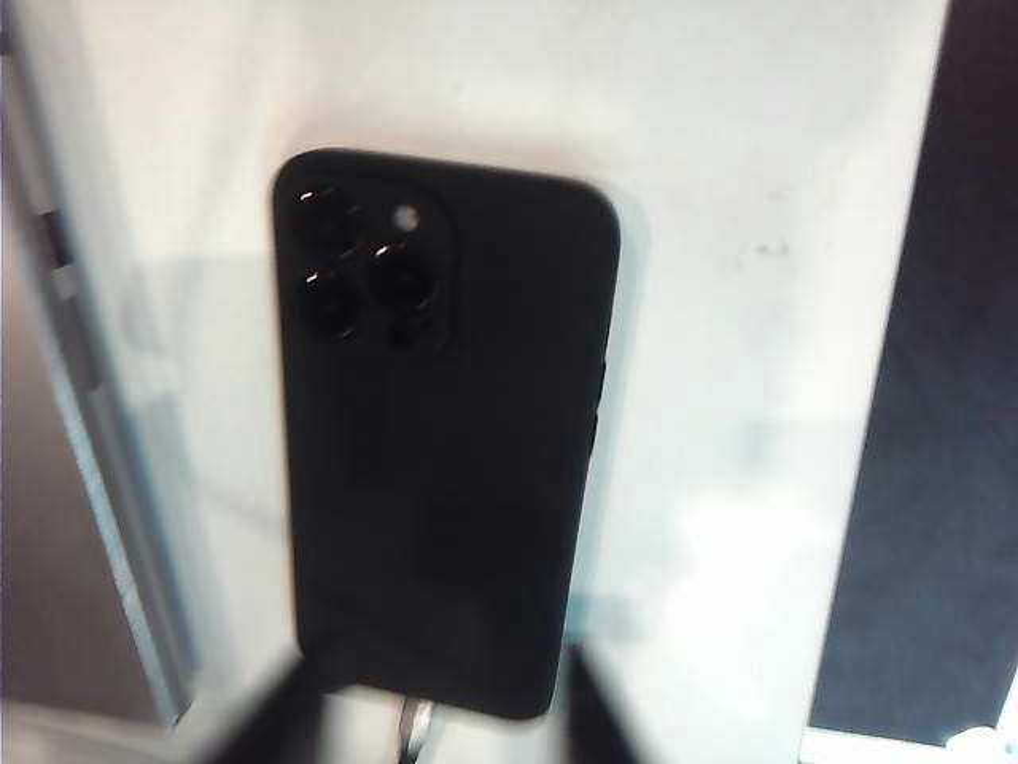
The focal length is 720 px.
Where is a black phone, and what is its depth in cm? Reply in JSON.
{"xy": [447, 287], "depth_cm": 16.6}
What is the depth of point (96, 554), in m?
0.21
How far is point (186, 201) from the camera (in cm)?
18.2
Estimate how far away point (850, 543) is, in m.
0.19
